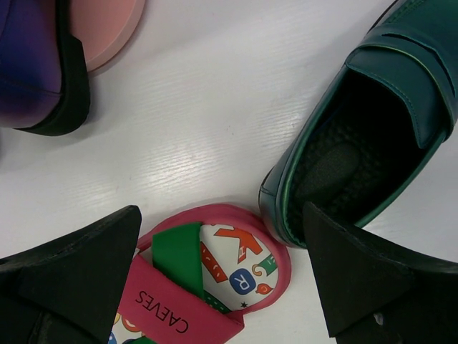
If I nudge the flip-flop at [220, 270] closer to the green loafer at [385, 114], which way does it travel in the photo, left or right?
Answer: right
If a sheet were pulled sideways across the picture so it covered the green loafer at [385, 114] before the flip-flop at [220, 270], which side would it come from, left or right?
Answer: right
